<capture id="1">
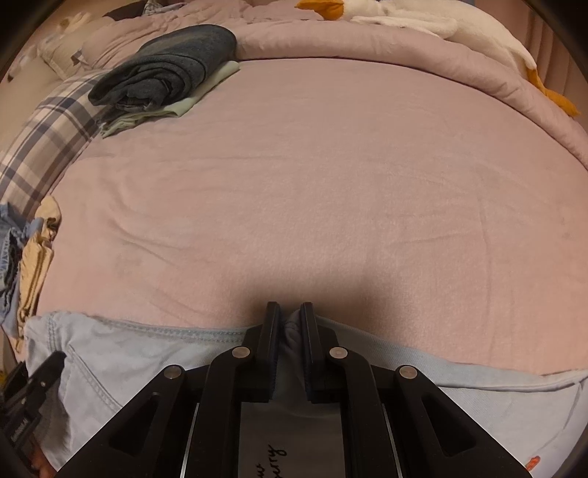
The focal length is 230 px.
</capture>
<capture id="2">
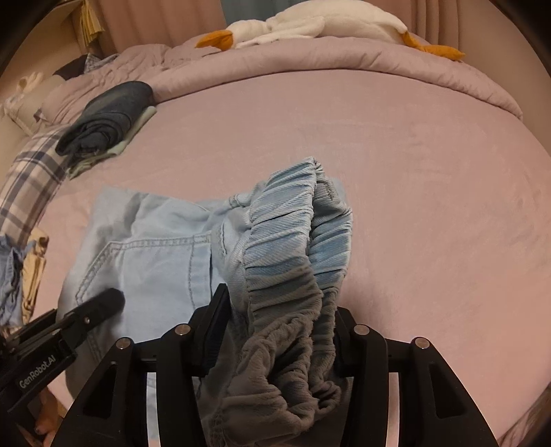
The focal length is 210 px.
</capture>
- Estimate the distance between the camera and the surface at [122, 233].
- 0.14 m from the camera.
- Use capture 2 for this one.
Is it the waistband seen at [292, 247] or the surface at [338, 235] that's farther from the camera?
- The farther one is the surface at [338, 235].
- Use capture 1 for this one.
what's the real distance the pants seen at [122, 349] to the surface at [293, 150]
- It comes to 0.20 m.
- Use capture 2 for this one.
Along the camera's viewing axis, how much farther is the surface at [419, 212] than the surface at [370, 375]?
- About 0.10 m.
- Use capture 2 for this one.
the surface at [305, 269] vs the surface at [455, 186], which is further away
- The farther one is the surface at [455, 186].
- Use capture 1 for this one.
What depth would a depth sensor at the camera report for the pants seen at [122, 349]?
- Somewhere near 0.10 m.
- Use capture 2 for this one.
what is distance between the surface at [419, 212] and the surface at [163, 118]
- My estimate is 0.49 m.
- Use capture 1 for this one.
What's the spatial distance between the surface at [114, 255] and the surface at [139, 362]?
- 0.10 m
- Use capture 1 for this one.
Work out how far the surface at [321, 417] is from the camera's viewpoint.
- Somewhere near 0.09 m.
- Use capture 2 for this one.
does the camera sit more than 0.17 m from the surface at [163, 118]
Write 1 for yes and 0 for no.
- 1
